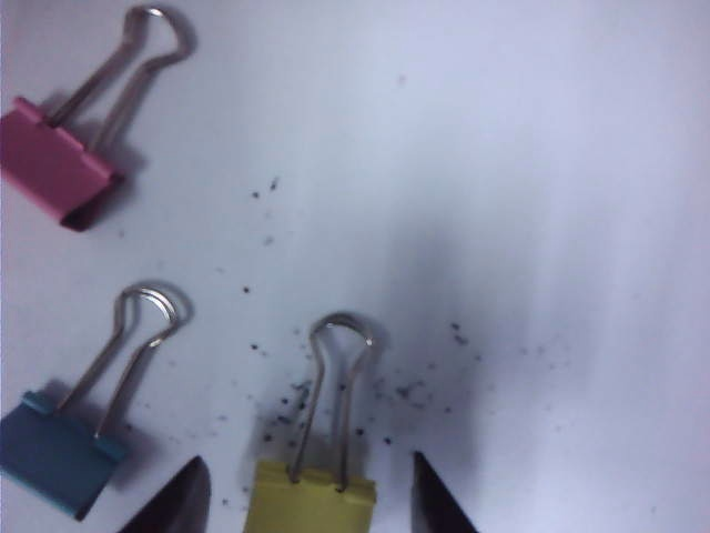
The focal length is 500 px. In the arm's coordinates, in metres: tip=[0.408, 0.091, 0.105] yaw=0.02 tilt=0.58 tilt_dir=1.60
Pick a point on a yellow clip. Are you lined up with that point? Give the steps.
Yellow clip: pixel (313, 493)
Spot straight below the gripper: (323, 432)
Gap right in the image ≈ -0.001 m
Gap up in the image ≈ -0.010 m
Image right, in the arm's axes = (cos(yaw), sin(yaw)) = (cos(0.02), sin(0.02)) = (1.000, 0.020)
Image up, in the arm's axes = (-sin(yaw), cos(yaw)) = (-0.020, 1.000)
Move = gap right × image right + gap up × image up = -0.001 × (1.000, 0.020) + (-0.010) × (-0.020, 1.000) = (-0.001, -0.010) m
New position = tip + move = (0.408, 0.091) + (-0.001, -0.010) = (0.407, 0.081) m
Distance to move = √((-0.001)² + (-0.010)²) = 0.010 m
Lined up (within 0.02 m)? 0.010 < 0.02, so yes
